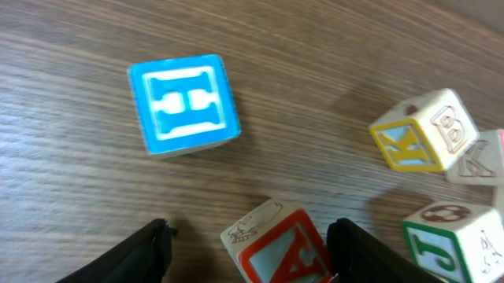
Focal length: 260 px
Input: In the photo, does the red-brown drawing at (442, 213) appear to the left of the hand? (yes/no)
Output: No.
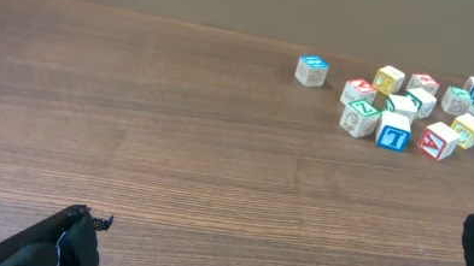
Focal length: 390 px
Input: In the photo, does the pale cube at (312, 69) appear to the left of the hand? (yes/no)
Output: No.
